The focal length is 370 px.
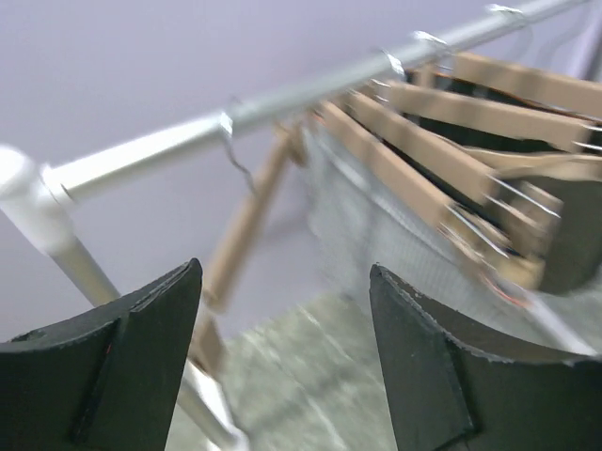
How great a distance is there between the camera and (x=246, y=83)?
17.95 inches

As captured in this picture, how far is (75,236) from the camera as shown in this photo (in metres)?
0.225

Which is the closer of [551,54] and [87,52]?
[87,52]

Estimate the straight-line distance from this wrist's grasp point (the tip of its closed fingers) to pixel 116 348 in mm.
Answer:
77

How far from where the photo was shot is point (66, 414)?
0.066 m

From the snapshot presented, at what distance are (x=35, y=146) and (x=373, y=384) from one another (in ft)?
1.937

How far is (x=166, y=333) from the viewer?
0.363 ft

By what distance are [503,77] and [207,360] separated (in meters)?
0.404

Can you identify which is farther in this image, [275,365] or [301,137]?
[275,365]

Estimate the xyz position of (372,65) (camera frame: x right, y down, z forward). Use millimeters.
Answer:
(51, -115, 259)

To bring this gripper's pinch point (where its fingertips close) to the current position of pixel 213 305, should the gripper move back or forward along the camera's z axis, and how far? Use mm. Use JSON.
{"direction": "forward", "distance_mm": 81}

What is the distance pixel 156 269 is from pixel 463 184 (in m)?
0.434

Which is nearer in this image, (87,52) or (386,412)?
(87,52)

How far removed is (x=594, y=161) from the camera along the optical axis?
338 millimetres

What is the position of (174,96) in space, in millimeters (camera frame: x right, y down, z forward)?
(-146, -153, 426)

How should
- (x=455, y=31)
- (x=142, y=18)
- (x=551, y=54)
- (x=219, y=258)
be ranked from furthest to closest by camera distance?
(x=551, y=54)
(x=142, y=18)
(x=455, y=31)
(x=219, y=258)

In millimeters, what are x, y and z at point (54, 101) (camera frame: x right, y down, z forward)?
(-256, -131, 379)

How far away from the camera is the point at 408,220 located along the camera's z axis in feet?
1.084

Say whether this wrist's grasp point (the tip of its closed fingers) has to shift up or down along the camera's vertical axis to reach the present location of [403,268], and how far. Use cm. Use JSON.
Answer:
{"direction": "down", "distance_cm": 2.4}

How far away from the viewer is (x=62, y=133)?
1.299ft

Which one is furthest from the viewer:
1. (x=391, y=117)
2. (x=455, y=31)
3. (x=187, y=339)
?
(x=391, y=117)

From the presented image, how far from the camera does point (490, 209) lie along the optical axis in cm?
28.2

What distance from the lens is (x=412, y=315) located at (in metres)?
0.093

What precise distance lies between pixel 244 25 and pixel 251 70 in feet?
0.165

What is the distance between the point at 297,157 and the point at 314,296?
424 millimetres

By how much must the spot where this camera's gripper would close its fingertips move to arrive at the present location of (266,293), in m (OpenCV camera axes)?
(-0.056, 0.106, 0.545)

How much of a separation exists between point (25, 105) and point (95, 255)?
19.5 cm
